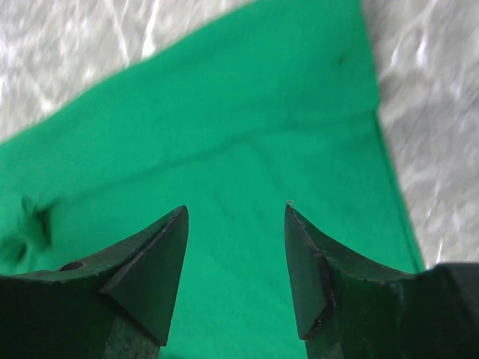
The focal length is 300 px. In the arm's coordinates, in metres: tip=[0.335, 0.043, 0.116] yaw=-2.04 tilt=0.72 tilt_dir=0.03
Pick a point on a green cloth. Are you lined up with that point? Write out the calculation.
Green cloth: at (251, 117)
Where the gripper would land, going straight down: (288, 170)
Offset right in the picture: about -0.032 m
Offset up in the picture: about 0.042 m
Picture right, in the arm's axes = (cos(yaw), sin(yaw)) = (cos(-2.04), sin(-2.04)) = (-0.452, -0.892)
Picture up, in the arm's axes = (-sin(yaw), cos(yaw)) = (0.892, -0.452)
Move = offset right * picture right + offset up * picture up = -0.032 * (-0.452, -0.892) + 0.042 * (0.892, -0.452) = (0.052, 0.010) m
New position = tip + move = (0.335, 0.043) + (0.052, 0.010) = (0.387, 0.053) m
Length of the move = sqrt(0.052^2 + 0.010^2) = 0.053 m
Lined up (within 0.02 m)? 0.053 >= 0.02, so no
